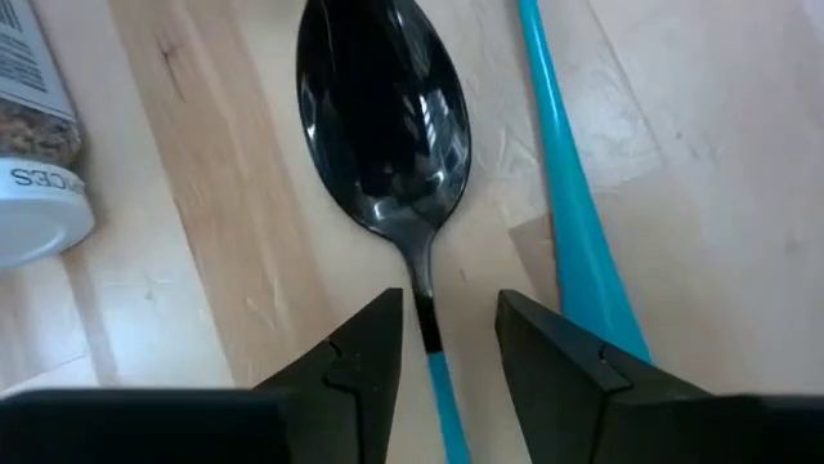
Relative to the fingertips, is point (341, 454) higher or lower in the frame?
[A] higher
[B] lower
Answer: [B]
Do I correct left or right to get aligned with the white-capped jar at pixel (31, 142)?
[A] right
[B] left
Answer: [B]
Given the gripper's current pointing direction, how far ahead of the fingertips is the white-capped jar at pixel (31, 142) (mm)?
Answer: 19 mm
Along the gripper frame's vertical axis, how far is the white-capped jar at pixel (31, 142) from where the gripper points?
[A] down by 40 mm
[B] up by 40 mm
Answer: [B]
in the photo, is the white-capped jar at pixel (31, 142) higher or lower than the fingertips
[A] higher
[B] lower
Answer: [A]
